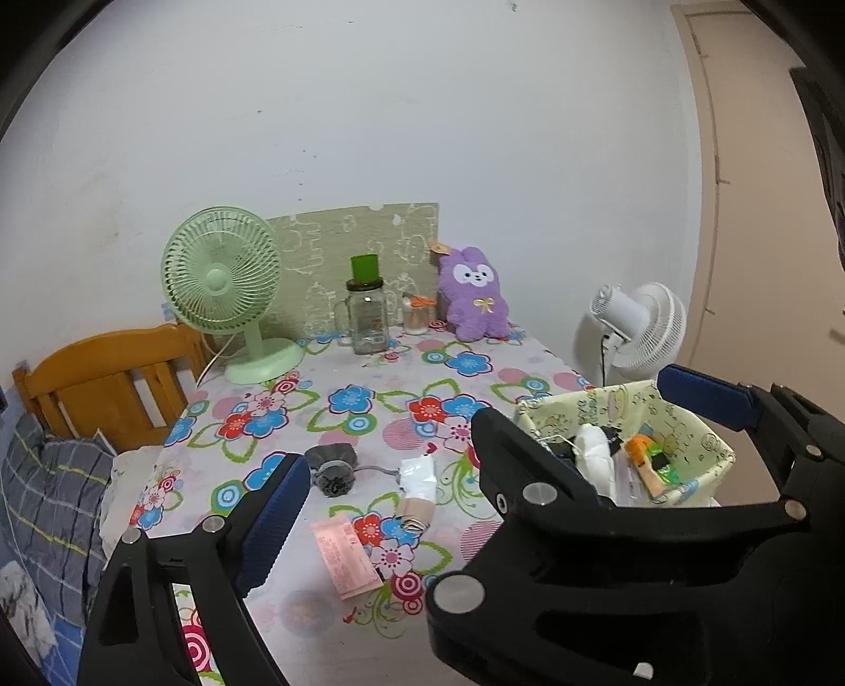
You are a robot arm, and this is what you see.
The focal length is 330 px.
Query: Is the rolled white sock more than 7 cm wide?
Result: no
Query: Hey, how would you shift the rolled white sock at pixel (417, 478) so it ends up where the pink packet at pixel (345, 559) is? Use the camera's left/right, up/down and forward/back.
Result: 6.3 cm to the left, then 5.4 cm down, then 8.2 cm back
